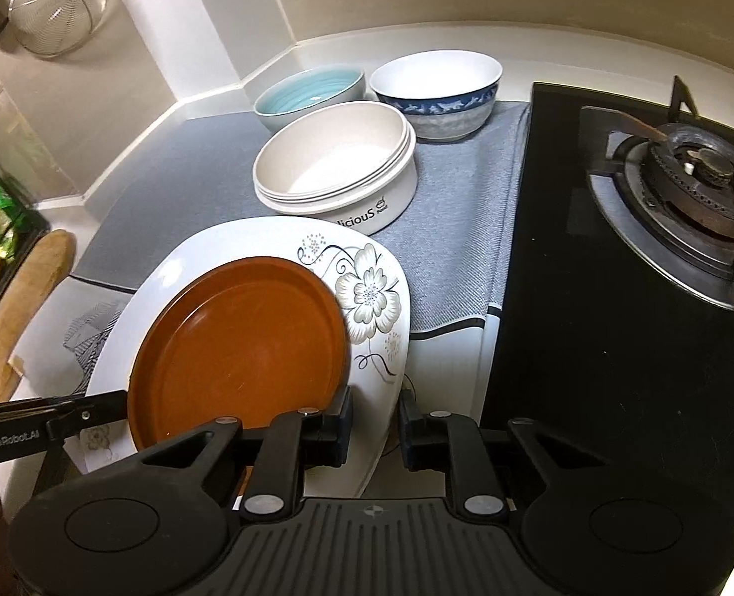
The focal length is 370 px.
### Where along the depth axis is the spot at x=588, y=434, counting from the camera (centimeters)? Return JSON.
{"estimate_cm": 14.7}

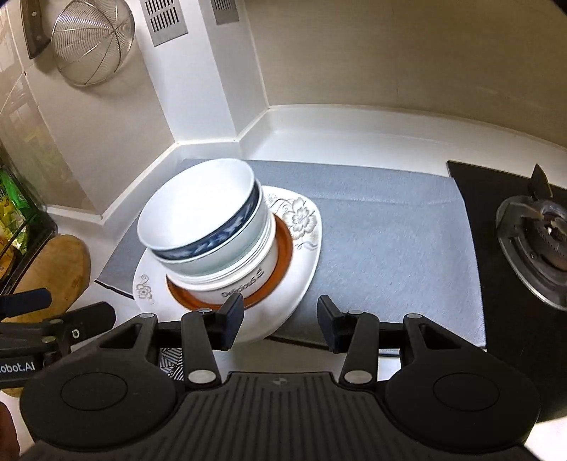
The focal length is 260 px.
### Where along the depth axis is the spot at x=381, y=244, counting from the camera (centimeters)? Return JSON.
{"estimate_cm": 28.4}

